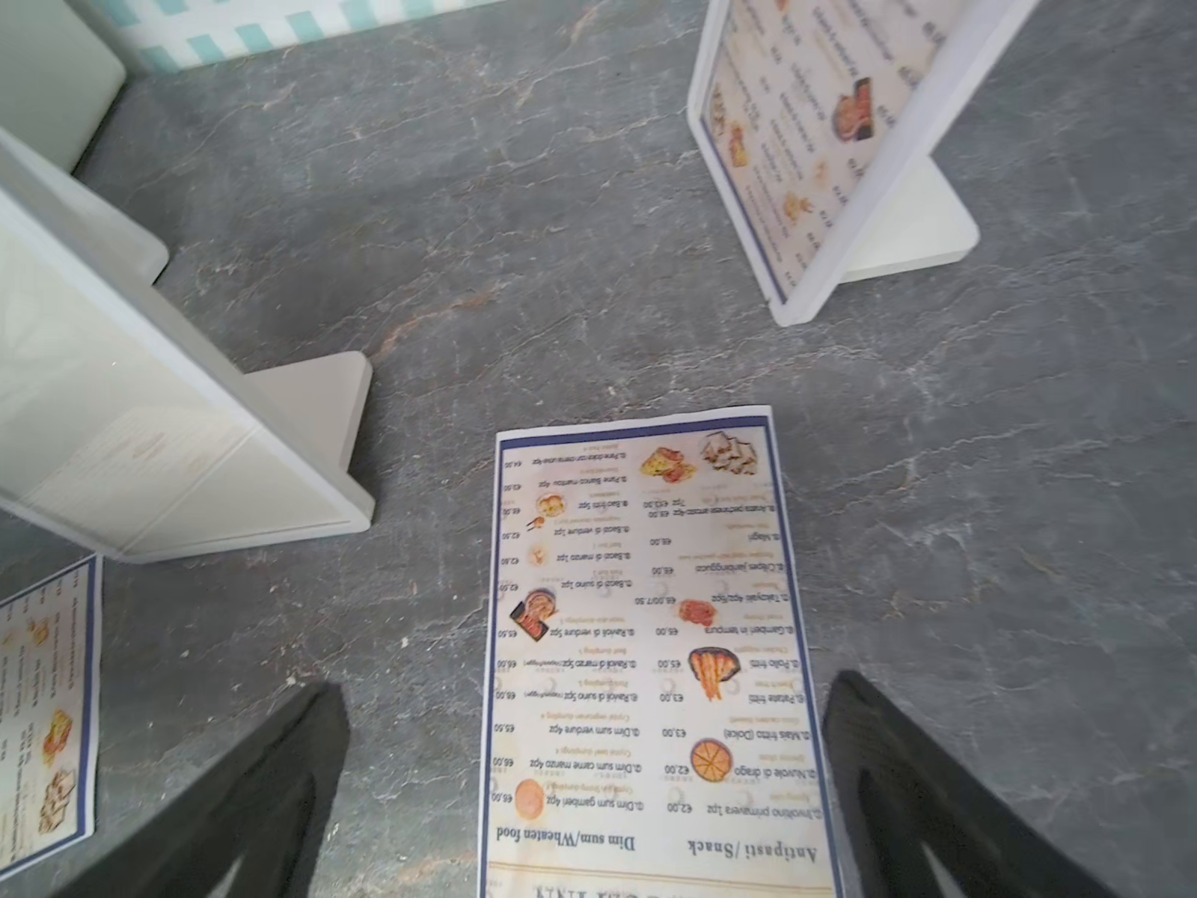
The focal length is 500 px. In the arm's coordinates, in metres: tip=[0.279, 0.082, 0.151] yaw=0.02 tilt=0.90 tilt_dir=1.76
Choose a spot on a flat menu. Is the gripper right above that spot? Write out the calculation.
Flat menu: at (649, 605)
Going straight down, the gripper lands at: (647, 696)
Error right in the picture ~ 0.003 m
Error up in the picture ~ 0.036 m
Picture right, in the arm's axes = (cos(yaw), sin(yaw)) = (cos(0.02), sin(0.02)) = (1.000, 0.020)
Picture up, in the arm's axes = (-sin(yaw), cos(yaw)) = (-0.020, 1.000)
Move = error right * picture right + error up * picture up = 0.003 * (1.000, 0.020) + 0.036 * (-0.020, 1.000) = (0.002, 0.036) m
Target = tip + move = (0.279, 0.082) + (0.002, 0.036) = (0.281, 0.118) m
Length of the move = sqrt(0.002**2 + 0.036**2) = 0.036 m
Lined up (within 0.02 m)? 0.036 >= 0.02, so no
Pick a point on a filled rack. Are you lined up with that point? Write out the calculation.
Filled rack: at (913, 227)
Going straight down, the gripper lands at: (647, 696)
Error right in the picture ~ 0.151 m
Error up in the picture ~ 0.211 m
Picture right, in the arm's axes = (cos(yaw), sin(yaw)) = (cos(0.02), sin(0.02)) = (1.000, 0.020)
Picture up, in the arm's axes = (-sin(yaw), cos(yaw)) = (-0.020, 1.000)
Move = error right * picture right + error up * picture up = 0.151 * (1.000, 0.020) + 0.211 * (-0.020, 1.000) = (0.147, 0.214) m
Target = tip + move = (0.279, 0.082) + (0.147, 0.214) = (0.426, 0.296) m
Length of the move = sqrt(0.147**2 + 0.214**2) = 0.260 m
Lined up (within 0.02 m)? 0.260 >= 0.02, so no
